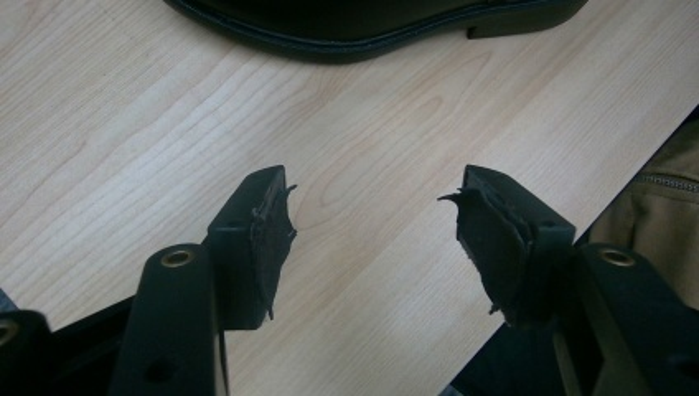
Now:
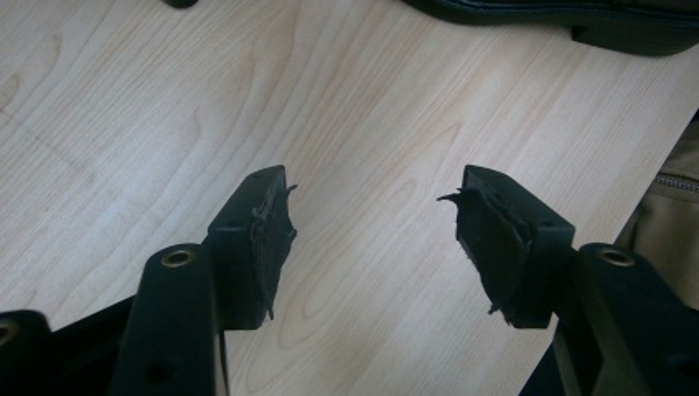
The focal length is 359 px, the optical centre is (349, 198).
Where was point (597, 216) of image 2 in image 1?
[614, 157]
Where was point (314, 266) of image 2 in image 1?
[337, 160]
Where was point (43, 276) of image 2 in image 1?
[93, 131]
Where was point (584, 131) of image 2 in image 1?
[611, 76]
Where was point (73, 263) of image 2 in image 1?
[120, 124]
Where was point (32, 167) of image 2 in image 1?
[97, 36]
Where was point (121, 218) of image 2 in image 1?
[168, 91]
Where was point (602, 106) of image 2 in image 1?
[632, 56]
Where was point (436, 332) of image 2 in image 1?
[443, 238]
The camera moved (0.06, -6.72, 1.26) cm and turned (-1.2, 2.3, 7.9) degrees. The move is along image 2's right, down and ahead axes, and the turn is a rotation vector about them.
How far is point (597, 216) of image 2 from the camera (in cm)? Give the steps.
In image 1: (614, 157)
Lens distortion: small
Without the rotation = (614, 157) rotated by (1.2, -2.3, -7.9) degrees = (585, 116)
Parallax in y = 116 - 216 = -100 px
Pixels from centre = 116 - 198 = -82 px
Depth = (focal length * move down - pixels from centre * move ahead) / parallax = (359 * (-6.72) - (-82) * 1.26) / (-100) = (-2412.48 - (-103.32)) / (-100) = -2309.16 / (-100) = 23.1 cm
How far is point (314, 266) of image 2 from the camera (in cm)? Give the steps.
In image 1: (337, 160)
Lens distortion: small
Without the rotation = (337, 160) rotated by (1.2, -2.3, -7.9) degrees = (317, 155)
Parallax in y = 155 - 266 = -111 px
Pixels from centre = 155 - 198 = -43 px
Depth = (focal length * move down - pixels from centre * move ahead) / parallax = (359 * (-6.72) - (-43) * 1.26) / (-111) = (-2412.48 - (-54.18)) / (-111) = -2358.3 / (-111) = 21.2 cm
